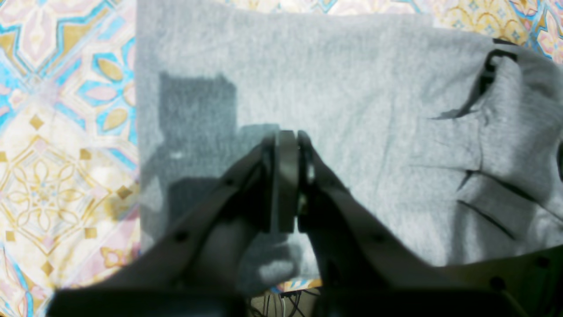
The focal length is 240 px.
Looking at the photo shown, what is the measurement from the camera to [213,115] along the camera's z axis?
0.561 feet

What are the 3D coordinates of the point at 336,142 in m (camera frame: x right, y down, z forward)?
(0.039, -0.014, 0.184)

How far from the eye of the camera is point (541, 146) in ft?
0.698

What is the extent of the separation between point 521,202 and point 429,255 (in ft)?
0.348

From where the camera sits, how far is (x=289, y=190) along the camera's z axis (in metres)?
0.096

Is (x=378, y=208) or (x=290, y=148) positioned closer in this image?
(x=290, y=148)

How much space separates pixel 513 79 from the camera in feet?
0.681

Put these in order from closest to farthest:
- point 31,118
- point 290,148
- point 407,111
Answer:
1. point 290,148
2. point 31,118
3. point 407,111

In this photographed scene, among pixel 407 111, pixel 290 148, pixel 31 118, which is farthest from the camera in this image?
pixel 407 111

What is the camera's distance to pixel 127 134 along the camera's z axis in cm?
15.9

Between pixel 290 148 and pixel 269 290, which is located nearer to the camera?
pixel 290 148

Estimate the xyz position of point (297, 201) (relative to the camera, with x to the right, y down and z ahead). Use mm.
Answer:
(5, 17, 99)

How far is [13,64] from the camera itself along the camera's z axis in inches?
5.70

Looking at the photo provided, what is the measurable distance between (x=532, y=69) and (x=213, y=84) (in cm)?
28.3

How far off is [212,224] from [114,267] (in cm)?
14.4

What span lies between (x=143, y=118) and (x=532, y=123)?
12.74 inches

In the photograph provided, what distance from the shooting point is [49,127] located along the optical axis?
150mm

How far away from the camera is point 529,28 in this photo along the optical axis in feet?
0.763

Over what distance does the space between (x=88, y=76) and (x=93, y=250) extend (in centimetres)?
11.4

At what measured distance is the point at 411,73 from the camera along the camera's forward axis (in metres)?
0.194

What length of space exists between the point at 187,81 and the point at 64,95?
0.076 meters

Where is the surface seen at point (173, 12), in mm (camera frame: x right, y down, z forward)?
(-77, -102, 163)
